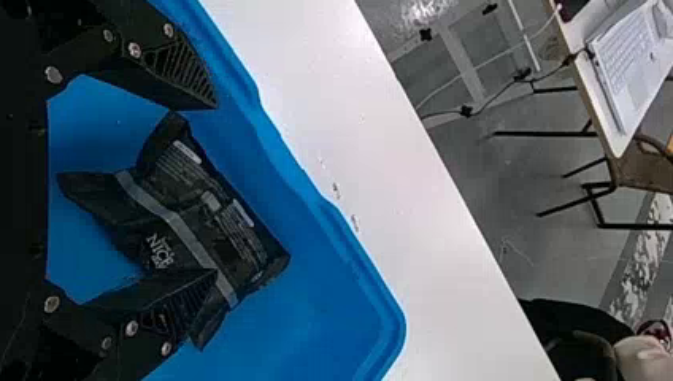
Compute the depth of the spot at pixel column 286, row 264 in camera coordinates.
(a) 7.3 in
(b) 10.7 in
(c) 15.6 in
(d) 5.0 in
(b) 10.7 in

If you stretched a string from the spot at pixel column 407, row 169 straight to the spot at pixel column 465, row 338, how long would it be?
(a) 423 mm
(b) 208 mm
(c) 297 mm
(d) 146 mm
(b) 208 mm

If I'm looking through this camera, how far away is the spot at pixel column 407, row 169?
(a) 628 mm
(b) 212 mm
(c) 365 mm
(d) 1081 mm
(c) 365 mm

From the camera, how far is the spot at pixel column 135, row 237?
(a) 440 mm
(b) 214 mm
(b) 214 mm

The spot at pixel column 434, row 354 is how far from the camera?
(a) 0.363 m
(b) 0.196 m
(a) 0.363 m

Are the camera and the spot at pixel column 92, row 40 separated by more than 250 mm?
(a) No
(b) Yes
(a) No

